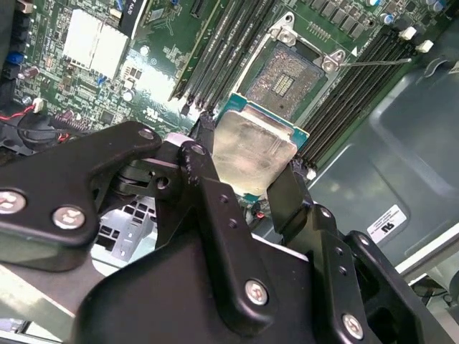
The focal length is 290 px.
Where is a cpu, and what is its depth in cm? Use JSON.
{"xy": [252, 147], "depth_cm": 14.2}
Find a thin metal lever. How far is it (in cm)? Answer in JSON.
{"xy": [374, 62], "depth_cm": 24.6}
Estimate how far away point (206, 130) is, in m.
0.132
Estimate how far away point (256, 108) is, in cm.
13.5
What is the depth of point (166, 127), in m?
0.286
